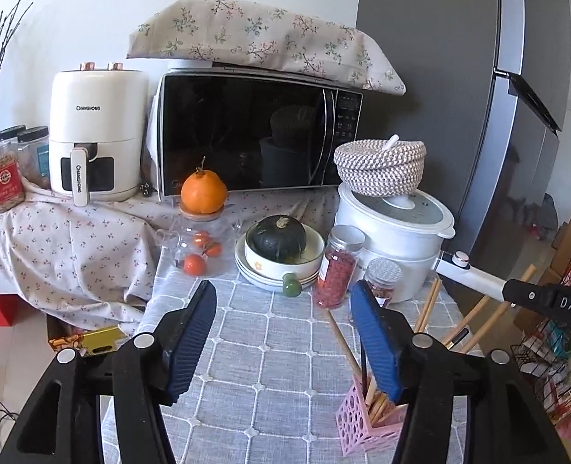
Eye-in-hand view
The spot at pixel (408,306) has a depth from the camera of 20.2 inches.
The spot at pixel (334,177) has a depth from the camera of 26.9 inches.
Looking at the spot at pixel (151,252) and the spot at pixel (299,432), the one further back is the spot at pixel (151,252).
